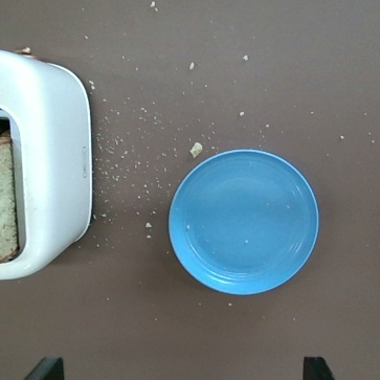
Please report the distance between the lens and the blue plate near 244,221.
approximately 55.6 cm
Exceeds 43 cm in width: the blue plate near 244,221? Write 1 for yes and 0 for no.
0
